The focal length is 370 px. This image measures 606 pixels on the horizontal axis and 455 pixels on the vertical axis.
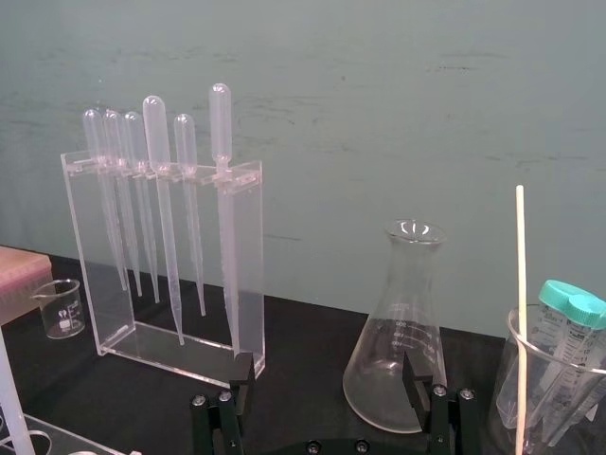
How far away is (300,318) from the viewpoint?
0.42 meters

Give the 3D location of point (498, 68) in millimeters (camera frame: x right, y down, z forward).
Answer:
(275, -236, 530)

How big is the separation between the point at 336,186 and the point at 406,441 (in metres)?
0.46

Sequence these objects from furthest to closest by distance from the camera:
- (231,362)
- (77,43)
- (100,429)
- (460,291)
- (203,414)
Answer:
(77,43) → (460,291) → (231,362) → (100,429) → (203,414)

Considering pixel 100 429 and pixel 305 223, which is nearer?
pixel 100 429

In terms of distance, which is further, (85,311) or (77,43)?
(77,43)

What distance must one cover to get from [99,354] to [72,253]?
0.71 meters

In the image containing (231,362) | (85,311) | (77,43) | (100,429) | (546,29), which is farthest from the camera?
(77,43)

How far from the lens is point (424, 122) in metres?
0.58

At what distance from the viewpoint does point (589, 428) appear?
261 millimetres

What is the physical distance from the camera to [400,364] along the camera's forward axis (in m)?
0.26

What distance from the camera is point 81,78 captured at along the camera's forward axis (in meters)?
0.76

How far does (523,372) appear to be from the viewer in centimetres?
24.2

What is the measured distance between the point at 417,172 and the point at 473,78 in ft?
0.52

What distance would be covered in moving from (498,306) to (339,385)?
43.3cm

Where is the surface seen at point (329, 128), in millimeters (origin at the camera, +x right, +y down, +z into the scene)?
(38, -179, 634)

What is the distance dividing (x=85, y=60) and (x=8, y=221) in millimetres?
523

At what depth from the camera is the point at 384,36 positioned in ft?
1.85

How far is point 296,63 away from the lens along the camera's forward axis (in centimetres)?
61.7

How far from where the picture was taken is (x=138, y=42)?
69.2 cm

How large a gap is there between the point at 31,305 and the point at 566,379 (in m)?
0.51

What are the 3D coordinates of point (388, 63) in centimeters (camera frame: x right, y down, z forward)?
(12.7, -26.2, 57.3)

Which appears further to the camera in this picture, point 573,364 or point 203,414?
point 573,364
